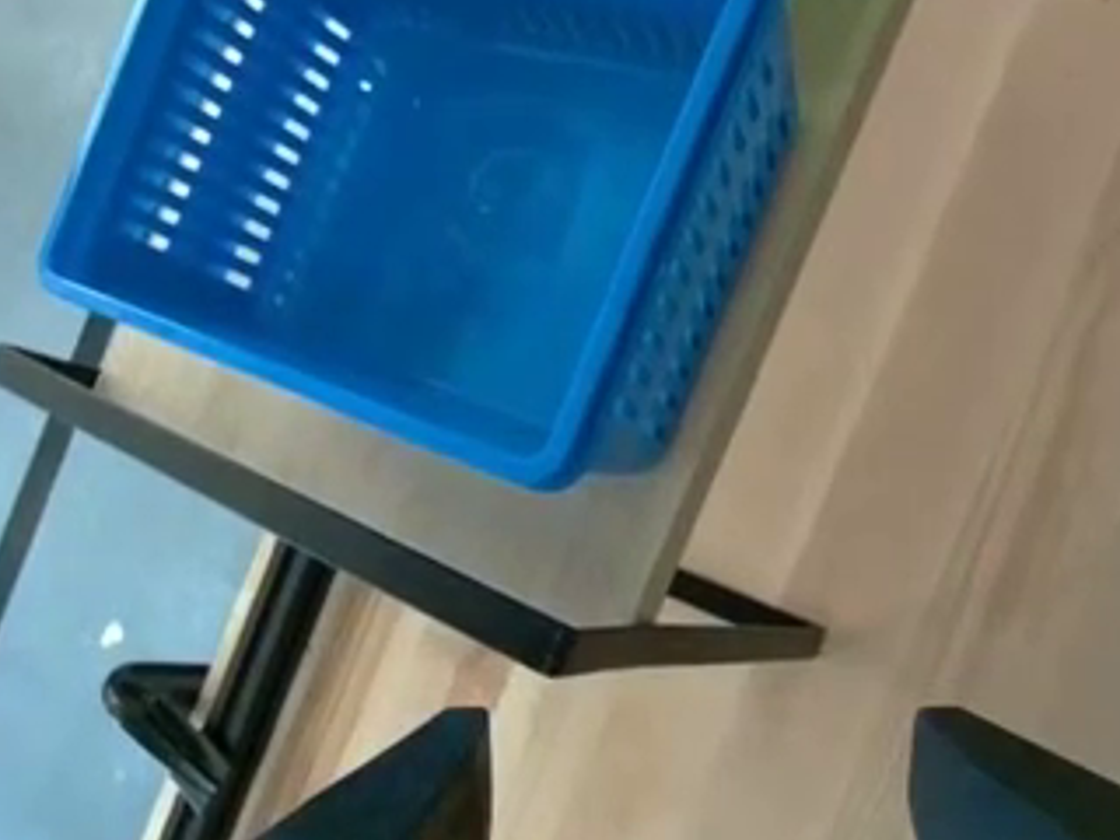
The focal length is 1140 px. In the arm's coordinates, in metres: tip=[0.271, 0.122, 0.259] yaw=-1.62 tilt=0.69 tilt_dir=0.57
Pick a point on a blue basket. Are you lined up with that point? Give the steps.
Blue basket: pixel (435, 169)
Where the gripper would land if it went straight down: (1040, 780)
Error right in the picture ≈ -0.115 m
Error up in the picture ≈ 0.151 m
Picture right, in the arm's axes = (cos(yaw), sin(yaw)) = (cos(-1.62), sin(-1.62)) = (-0.049, -0.999)
Picture up, in the arm's axes = (-sin(yaw), cos(yaw)) = (0.999, -0.049)
Move = error right * picture right + error up * picture up = -0.115 * (-0.049, -0.999) + 0.151 * (0.999, -0.049) = (0.156, 0.107) m
Goal = tip + move = (0.271, 0.122) + (0.156, 0.107) = (0.427, 0.229) m
Distance to move = sqrt(0.156^2 + 0.107^2) = 0.189 m
Lined up (within 0.02 m)? 0.189 >= 0.02, so no
